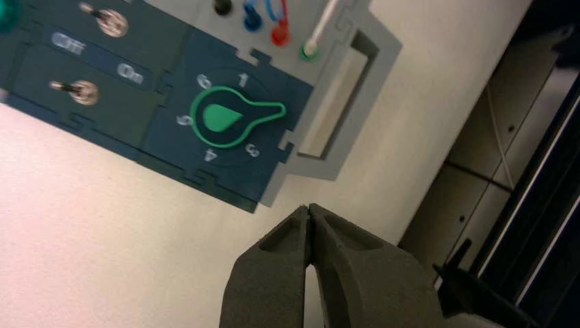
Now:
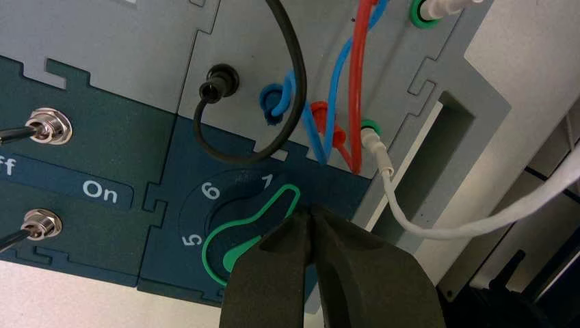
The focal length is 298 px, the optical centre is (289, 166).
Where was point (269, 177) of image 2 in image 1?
[244, 76]
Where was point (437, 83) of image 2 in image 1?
[352, 24]
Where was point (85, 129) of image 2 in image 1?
[132, 28]
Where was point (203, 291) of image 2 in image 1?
[185, 169]
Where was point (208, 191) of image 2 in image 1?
[202, 82]
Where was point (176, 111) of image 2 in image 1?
[192, 24]
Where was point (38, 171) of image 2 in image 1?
[95, 53]
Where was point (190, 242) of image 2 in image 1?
[182, 121]
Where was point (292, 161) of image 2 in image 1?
[261, 67]
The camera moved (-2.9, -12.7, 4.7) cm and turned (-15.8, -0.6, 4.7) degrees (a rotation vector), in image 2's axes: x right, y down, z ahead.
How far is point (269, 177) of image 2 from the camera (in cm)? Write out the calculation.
Same point in image 1: (244, 76)
Lens distortion: small
Corrected for the turn = (244, 76) rotated by (15.8, 0.6, -4.7) degrees = (230, -20)
Disparity in y = -20 - 177 = -197 px
Pixels from centre = -20 - 166 = -186 px
Depth = (focal length * move down - pixels from centre * move ahead) / disparity = (298 * (-12.7) - (-186) * 4.7) / (-197) = (-3784.6 - (-874.2)) / (-197) = -2910.4 / (-197) = 14.8 cm
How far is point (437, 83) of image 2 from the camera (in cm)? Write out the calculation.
Same point in image 1: (352, 24)
Lens distortion: small
Corrected for the turn = (352, 24) rotated by (15.8, 0.6, -4.7) degrees = (350, -102)
Disparity in y = -102 - 83 = -185 px
Pixels from centre = -102 - 166 = -268 px
Depth = (focal length * move down - pixels from centre * move ahead) / disparity = (298 * (-12.7) - (-268) * 4.7) / (-185) = (-3784.6 - (-1259.6)) / (-185) = -2525 / (-185) = 13.6 cm
